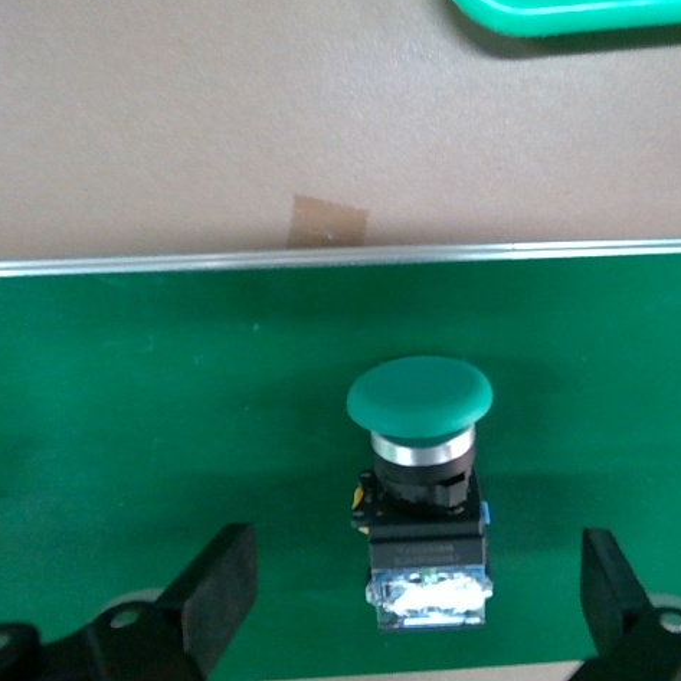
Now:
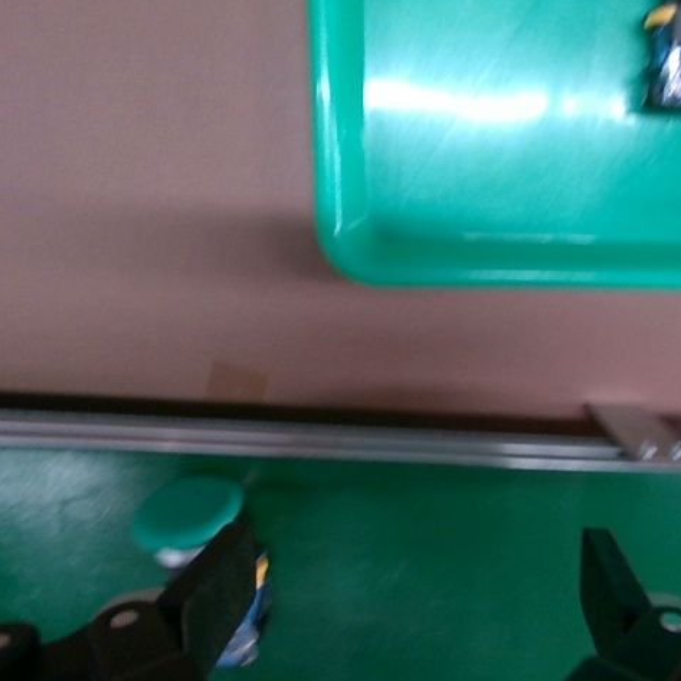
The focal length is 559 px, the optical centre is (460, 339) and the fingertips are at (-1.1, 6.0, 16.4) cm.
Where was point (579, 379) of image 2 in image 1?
out of view
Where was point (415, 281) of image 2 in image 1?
[569, 28]
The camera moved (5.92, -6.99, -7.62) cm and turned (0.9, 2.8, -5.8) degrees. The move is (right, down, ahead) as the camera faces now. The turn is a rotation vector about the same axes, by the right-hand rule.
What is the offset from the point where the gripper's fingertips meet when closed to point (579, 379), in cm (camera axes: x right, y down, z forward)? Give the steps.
Same point in image 1: out of view, so can't triangulate
Depth ≈ 30.7 cm
Right of the camera = (x − centre x) × depth ÷ focal length = (579 − 460) × 30.7 ÷ 559 = 6.5 cm
Down from the camera = (y − centre y) × depth ÷ focal length = (379 − 339) × 30.7 ÷ 559 = 2.2 cm
From the fingertips = (right, down, depth) − fingertips = (6.5, 2.2, 30.7) − (-1.1, 6.0, 16.4) = (7.6, -3.8, 14.3) cm
Would the fingertips close on that exact spot? no
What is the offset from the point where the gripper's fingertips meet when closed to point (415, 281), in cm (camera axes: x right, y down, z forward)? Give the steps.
Same point in image 1: (569, 28)
Lens distortion: small
With the camera's turn undone = (569, 28) rotated by (-0.9, -2.8, 5.8) degrees = (570, 53)
Parallax in y = 53 − 281 = -228 px
Pixels from centre = 53 − 339 = -286 px
Depth = (focal length × move down − pixels from centre × move ahead) ÷ parallax = (559 × (-6.99) − (-286) × (-7.62)) ÷ (-228) = (-3907.41 − 2179.32) ÷ (-228) = -6086.73 ÷ (-228) = 26.7 cm
Right of the camera = (x − centre x) × depth ÷ focal length = (415 − 460) × 26.7 ÷ 559 = -2.1 cm
Down from the camera = (y − centre y) × depth ÷ focal length = (281 − 339) × 26.7 ÷ 559 = -2.8 cm
From the fingertips = (right, down, depth) − fingertips = (-2.1, -2.8, 26.7) − (-1.1, 6.0, 16.4) = (-1.0, -8.8, 10.3) cm
Would the fingertips close on that exact spot? no
